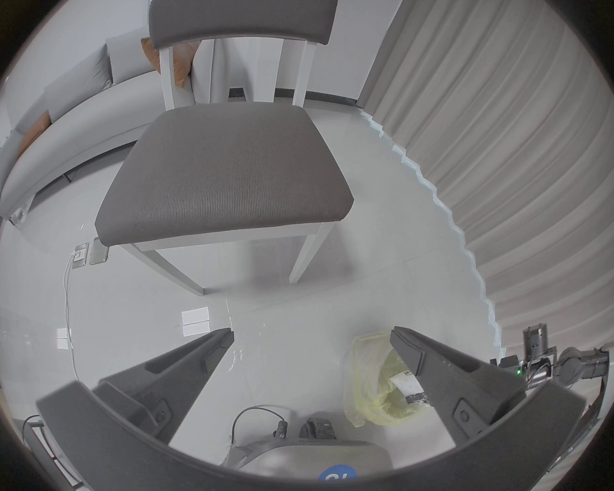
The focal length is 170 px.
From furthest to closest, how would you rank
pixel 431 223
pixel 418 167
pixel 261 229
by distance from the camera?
pixel 418 167 > pixel 431 223 > pixel 261 229

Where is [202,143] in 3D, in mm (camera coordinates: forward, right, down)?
(226, -169, -166)

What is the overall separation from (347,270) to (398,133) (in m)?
1.371

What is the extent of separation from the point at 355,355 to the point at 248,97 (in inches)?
57.36

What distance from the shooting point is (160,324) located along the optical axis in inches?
17.06

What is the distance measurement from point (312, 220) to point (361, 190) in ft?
2.683

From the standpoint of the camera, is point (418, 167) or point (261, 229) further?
point (418, 167)

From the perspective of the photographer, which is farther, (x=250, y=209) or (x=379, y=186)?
(x=379, y=186)

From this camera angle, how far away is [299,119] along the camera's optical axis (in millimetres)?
321

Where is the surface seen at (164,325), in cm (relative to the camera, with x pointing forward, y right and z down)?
(43.7, -47.7, 26.6)

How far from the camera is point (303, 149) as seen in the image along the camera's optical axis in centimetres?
26.7

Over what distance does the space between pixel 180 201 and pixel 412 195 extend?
127.3 cm

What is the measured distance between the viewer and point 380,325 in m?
0.610

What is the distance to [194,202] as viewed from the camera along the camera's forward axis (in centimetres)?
17.9

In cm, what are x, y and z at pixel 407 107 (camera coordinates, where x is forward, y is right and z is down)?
(108.9, 85.5, -118.0)

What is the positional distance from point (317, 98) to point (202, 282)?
1.923 meters

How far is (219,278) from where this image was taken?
21.98 inches

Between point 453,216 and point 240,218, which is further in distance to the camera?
point 453,216

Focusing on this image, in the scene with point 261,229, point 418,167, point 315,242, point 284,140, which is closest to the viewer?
point 261,229

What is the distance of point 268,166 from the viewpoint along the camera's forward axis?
0.753 ft

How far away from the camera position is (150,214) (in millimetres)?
159

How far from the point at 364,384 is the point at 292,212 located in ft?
1.317

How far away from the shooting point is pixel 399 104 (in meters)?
1.102
